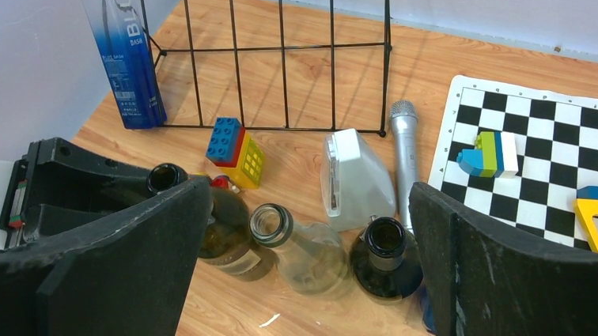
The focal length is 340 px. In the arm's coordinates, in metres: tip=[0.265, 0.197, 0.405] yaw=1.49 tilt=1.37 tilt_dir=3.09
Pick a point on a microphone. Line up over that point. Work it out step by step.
Microphone: at (403, 112)
Spot straight below the gripper: (351, 262)
Offset right in the image ≈ 0.082 m
Offset up in the image ≈ 0.252 m
Image right, in the arm's axes = (cos(yaw), sin(yaw)) = (cos(1.49), sin(1.49)) = (0.081, 0.997)
Image up, in the arm's axes = (-sin(yaw), cos(yaw)) = (-0.997, 0.081)
Move = offset right × image right + offset up × image up = 0.082 × (0.081, 0.997) + 0.252 × (-0.997, 0.081) = (-0.245, 0.102) m
New position = tip + move = (0.265, 0.197) + (-0.245, 0.102) = (0.020, 0.299) m
Distance to move = √((-0.245)² + 0.102²) = 0.265 m
Lined up to begin with (within 0.02 m)? 0.265 ≥ 0.02, so no
